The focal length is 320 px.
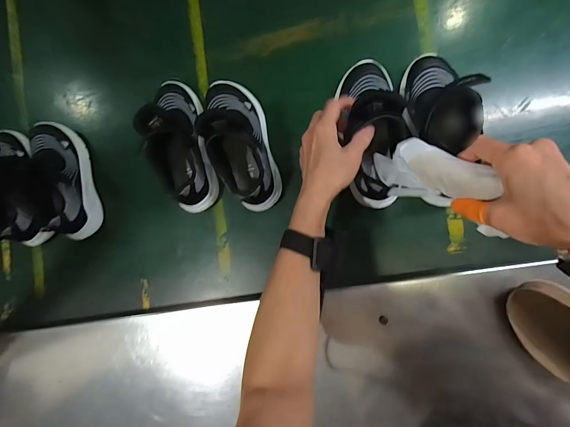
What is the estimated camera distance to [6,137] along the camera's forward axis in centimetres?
55.3

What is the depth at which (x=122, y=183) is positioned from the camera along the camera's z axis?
0.59 meters

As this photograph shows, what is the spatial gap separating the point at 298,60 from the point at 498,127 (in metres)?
0.30

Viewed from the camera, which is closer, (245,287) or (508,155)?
(508,155)

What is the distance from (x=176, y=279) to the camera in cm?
52.9

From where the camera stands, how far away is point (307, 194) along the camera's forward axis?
351mm

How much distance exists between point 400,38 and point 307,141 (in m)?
0.24

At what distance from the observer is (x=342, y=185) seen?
35.2 centimetres

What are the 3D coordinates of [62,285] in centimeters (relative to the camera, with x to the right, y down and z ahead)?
(-39.1, 12.6, 56.0)

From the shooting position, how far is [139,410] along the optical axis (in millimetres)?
494

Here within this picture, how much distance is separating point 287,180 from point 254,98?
0.14 m

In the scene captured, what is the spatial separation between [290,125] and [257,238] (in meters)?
0.19

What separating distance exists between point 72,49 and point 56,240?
15.74 inches

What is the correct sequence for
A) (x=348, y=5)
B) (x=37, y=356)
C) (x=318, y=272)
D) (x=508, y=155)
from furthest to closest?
(x=37, y=356), (x=348, y=5), (x=318, y=272), (x=508, y=155)

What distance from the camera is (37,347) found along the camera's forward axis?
0.64m

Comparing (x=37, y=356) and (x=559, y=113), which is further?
(x=37, y=356)

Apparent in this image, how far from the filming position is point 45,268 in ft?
1.77

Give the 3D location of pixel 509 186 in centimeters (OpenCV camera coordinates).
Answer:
(18.0, -2.1, 25.6)

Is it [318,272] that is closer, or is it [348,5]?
[318,272]

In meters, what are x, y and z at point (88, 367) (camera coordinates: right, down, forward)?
(-0.514, 0.403, 0.834)

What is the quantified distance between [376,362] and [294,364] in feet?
0.64

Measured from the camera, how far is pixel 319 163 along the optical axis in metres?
0.35

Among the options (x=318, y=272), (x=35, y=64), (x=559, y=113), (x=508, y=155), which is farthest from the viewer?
(x=35, y=64)
